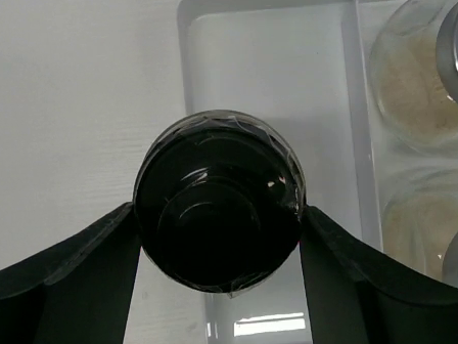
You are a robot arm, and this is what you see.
How much is the width of the black-capped bottle, in centimeters? Digits only.

5.6

Can you see whether the black-capped bottle or the white tray is farther from the camera?

white tray

